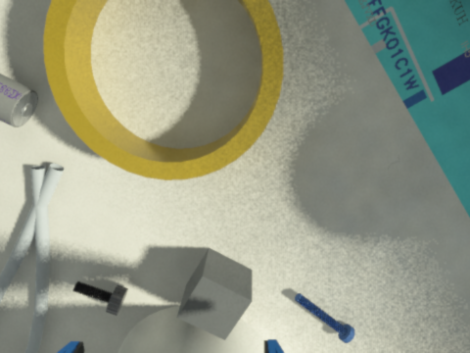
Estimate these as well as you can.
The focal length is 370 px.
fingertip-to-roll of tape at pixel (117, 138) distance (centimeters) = 9
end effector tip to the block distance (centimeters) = 3
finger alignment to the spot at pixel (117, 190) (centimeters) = left by 3, up by 5
